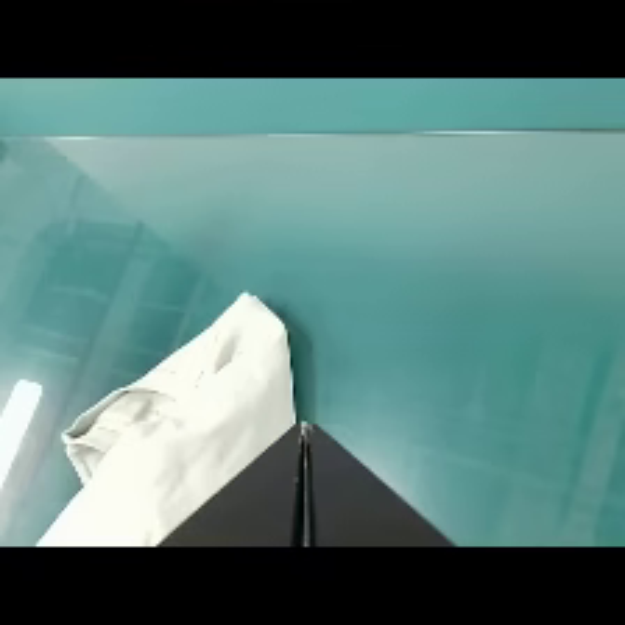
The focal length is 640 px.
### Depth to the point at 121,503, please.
Maybe 53.1 cm.

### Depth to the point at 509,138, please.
Maybe 56.3 cm.

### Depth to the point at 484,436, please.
Maybe 48.0 cm.

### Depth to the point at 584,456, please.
Maybe 44.8 cm.

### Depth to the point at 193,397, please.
Maybe 55.1 cm.

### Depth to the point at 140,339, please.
Maybe 64.9 cm.

